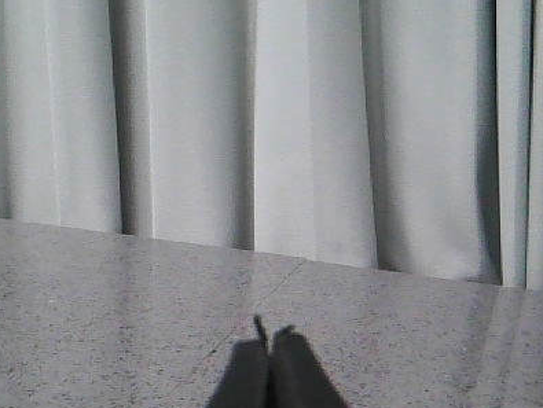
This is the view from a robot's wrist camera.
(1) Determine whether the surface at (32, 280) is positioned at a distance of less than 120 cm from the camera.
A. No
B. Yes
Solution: B
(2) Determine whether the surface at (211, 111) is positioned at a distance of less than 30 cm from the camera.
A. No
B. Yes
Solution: A
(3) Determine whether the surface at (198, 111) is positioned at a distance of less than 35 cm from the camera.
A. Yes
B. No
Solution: B
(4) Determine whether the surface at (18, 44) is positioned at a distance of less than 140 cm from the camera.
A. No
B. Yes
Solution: B
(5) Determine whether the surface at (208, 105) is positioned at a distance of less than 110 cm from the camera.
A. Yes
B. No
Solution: A
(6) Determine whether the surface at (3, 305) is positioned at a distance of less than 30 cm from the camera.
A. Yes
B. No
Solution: B
